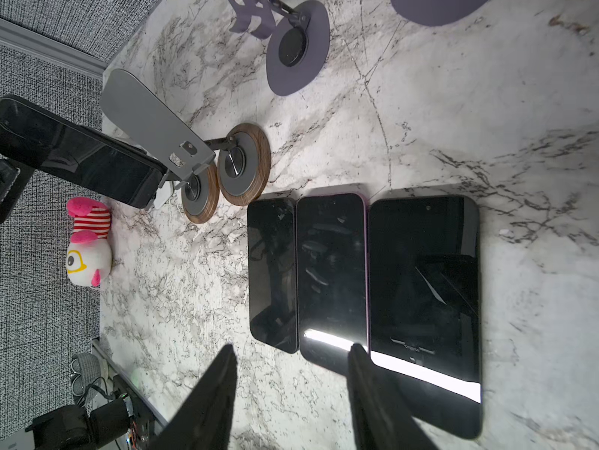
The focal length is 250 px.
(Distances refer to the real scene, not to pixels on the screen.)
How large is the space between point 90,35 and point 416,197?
852 millimetres

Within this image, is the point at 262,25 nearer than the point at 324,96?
Yes

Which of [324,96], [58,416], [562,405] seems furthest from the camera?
[58,416]

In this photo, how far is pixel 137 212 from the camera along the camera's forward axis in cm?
50.8

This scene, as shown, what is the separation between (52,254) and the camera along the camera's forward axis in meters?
0.64

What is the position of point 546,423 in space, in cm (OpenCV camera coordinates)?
(13.7, 10.3, 15.0)

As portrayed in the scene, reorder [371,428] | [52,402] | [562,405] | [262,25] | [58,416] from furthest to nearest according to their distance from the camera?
1. [52,402]
2. [58,416]
3. [262,25]
4. [562,405]
5. [371,428]

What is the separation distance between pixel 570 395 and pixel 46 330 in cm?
96.4

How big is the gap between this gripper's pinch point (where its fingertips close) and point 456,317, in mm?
127

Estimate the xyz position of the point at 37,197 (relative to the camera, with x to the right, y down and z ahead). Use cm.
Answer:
(-67.7, -6.7, 61.7)

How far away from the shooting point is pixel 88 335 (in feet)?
2.33

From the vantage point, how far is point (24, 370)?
61.0 cm

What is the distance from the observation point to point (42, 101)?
618mm

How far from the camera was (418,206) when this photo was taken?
0.586 ft

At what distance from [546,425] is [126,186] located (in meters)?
0.41

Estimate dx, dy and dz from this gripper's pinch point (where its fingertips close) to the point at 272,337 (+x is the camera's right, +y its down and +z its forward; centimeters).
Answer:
(-2.4, 6.3, 17.1)

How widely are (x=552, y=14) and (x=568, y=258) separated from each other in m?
0.13

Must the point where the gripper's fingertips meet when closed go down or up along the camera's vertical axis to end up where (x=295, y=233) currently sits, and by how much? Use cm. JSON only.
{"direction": "up", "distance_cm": 4.0}

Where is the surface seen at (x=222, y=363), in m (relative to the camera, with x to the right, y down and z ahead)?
(-0.025, 0.042, 0.082)

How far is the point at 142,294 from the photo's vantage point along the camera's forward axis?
495 millimetres

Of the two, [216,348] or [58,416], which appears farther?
[58,416]

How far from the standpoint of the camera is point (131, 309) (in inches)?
20.69

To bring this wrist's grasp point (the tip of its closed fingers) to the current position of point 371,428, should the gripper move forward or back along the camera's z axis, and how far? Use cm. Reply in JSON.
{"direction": "back", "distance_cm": 2.3}

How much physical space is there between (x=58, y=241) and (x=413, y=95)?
34.66 inches

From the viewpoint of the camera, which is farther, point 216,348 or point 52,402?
point 52,402

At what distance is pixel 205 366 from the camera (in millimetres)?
355

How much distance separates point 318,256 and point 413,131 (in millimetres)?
122
